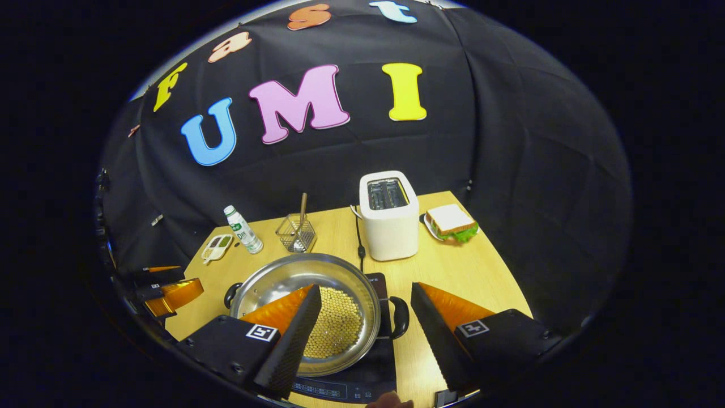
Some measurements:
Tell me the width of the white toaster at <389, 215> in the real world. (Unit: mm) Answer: The white toaster at <389, 215> is approximately 119 millimeters in width.
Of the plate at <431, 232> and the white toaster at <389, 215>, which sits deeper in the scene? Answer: In terms of distance to the camera, between the plate at <431, 232> and the white toaster at <389, 215> the larger belongs to the plate.
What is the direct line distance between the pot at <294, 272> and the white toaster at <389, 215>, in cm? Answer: The 3D distance between the pot at <294, 272> and the white toaster at <389, 215> comes to 23.3 centimeters.
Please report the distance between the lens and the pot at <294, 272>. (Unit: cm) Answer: Relative to the camera, the pot at <294, 272> sits at a depth of 32.5 centimeters.
